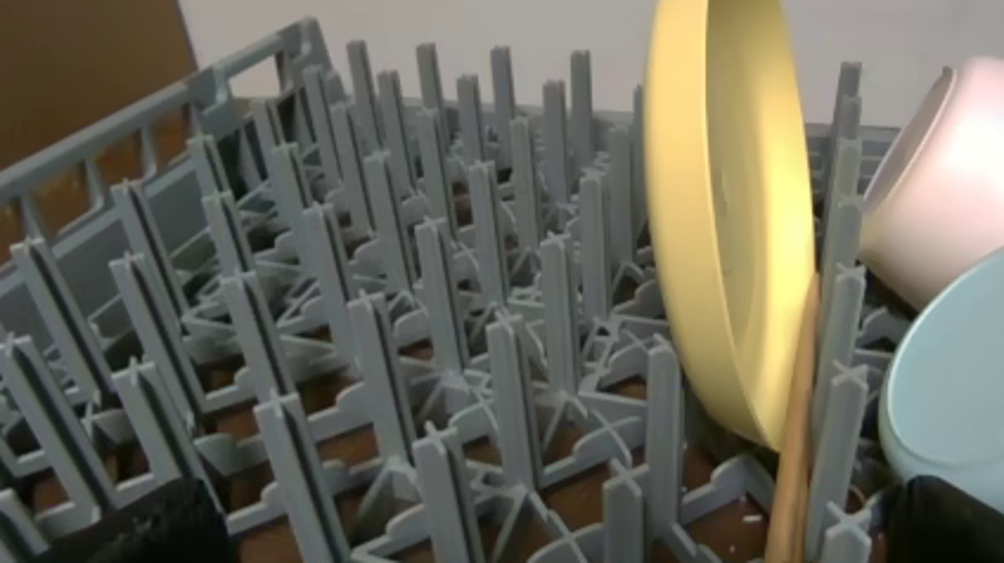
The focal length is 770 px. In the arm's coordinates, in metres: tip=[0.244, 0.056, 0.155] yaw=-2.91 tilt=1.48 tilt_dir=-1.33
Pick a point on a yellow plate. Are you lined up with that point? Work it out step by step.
Yellow plate: at (716, 273)
Where the gripper would land if lowered straight down: below the picture
Gap right in the picture ≈ 0.044 m
Gap up in the picture ≈ 0.108 m
Picture right, in the arm's axes = (cos(yaw), sin(yaw)) = (cos(-2.91), sin(-2.91)) = (-0.973, -0.230)
Picture up, in the arm's axes = (-sin(yaw), cos(yaw)) = (0.230, -0.973)
Move = gap right × picture right + gap up × picture up = 0.044 × (-0.973, -0.230) + 0.108 × (0.230, -0.973) = (-0.018, -0.115) m
Goal = tip + move = (0.244, 0.056) + (-0.018, -0.115) = (0.226, -0.059) m
Length of the move = √((-0.018)² + (-0.115)²) = 0.116 m
Lined up (within 0.02 m)? 0.116 ≥ 0.02, so no
